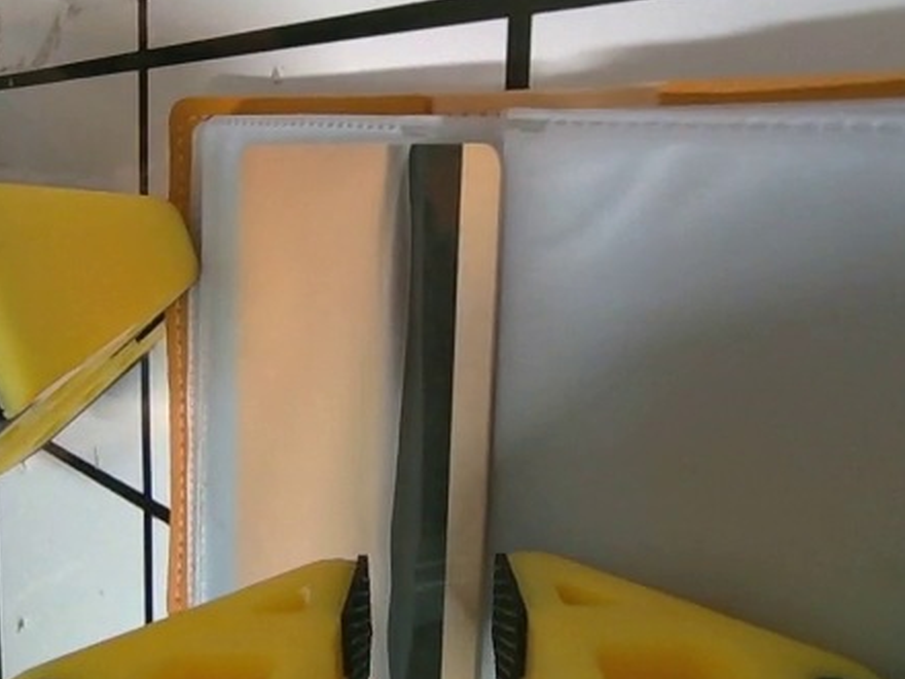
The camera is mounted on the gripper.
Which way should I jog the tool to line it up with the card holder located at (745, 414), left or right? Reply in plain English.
The card holder located at (745, 414)? right.

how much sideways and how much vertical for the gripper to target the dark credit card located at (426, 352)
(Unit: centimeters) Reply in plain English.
Approximately 0.1cm to the left and 1.9cm up.

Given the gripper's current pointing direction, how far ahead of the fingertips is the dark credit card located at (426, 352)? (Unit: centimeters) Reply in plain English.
Around 2.4cm to go.

